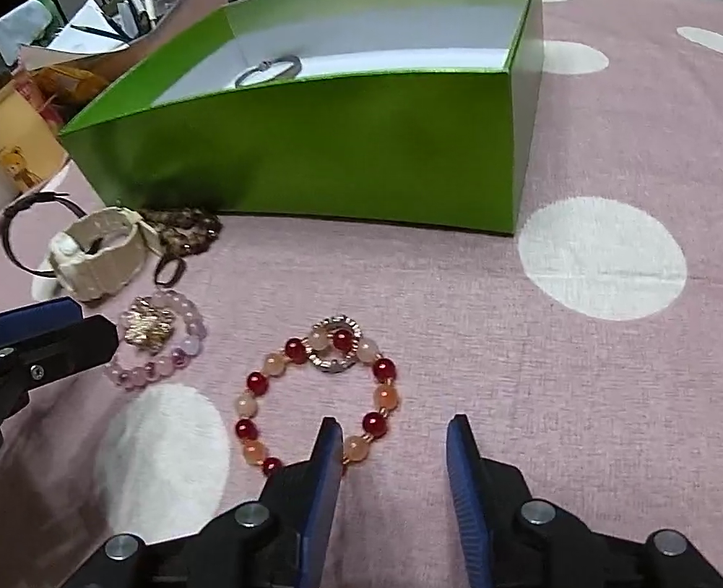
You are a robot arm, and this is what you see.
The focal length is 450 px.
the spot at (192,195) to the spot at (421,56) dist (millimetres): 201
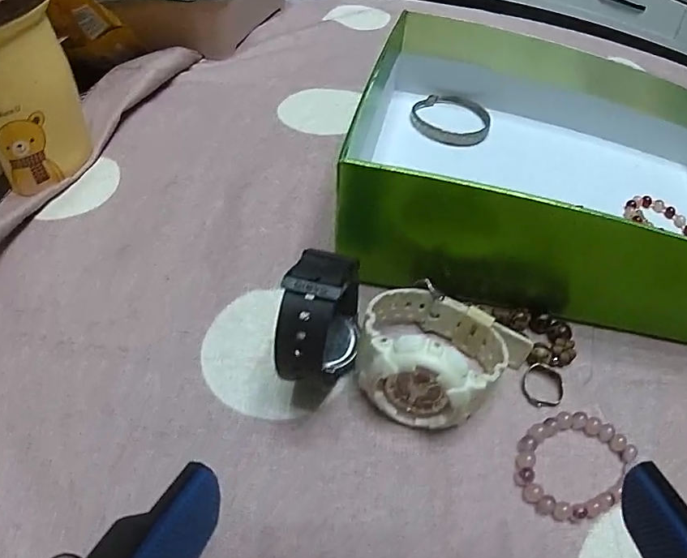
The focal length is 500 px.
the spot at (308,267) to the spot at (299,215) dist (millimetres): 113
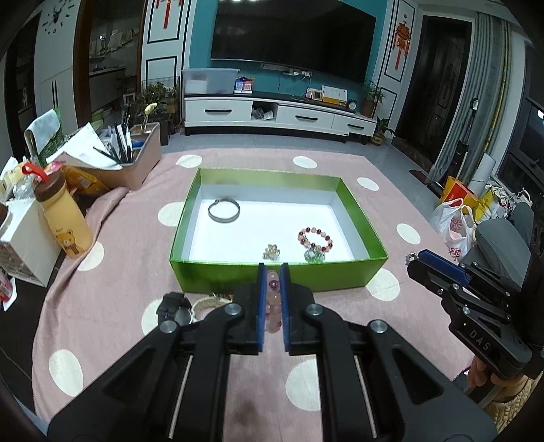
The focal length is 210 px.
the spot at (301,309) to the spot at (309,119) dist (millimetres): 2078
